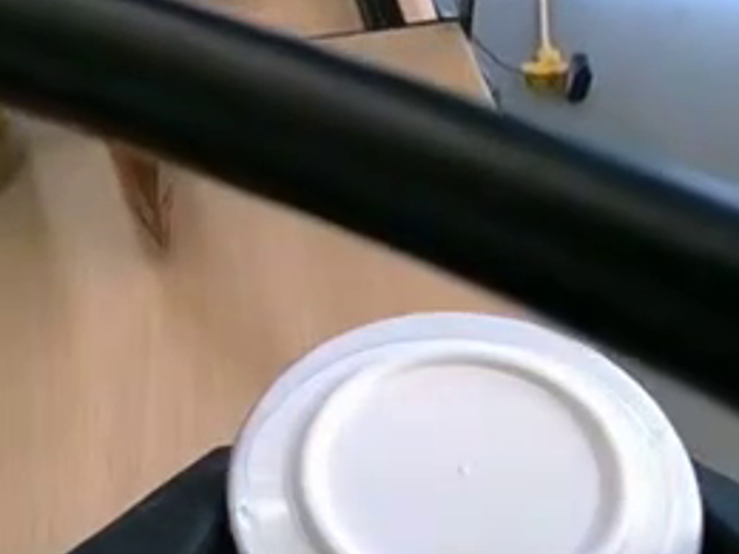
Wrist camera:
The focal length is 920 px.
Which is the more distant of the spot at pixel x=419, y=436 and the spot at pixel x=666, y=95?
spot at pixel x=666, y=95

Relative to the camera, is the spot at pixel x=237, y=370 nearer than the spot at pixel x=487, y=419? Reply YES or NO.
NO

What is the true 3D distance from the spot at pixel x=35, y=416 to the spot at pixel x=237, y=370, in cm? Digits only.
4.9

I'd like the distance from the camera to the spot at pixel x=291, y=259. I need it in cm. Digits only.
24.3

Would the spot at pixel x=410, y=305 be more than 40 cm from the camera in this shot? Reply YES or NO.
NO

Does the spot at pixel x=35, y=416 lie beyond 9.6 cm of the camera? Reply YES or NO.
YES

